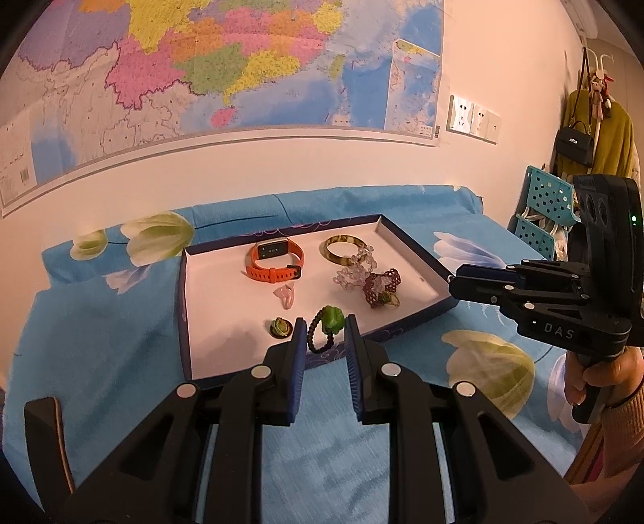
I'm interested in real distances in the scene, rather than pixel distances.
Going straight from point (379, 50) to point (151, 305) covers five hundred nine millimetres.
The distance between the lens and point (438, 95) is three hundred ninety-three millimetres.
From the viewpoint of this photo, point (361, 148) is four hundred eight millimetres away.
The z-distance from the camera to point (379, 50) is three hundred two millimetres.
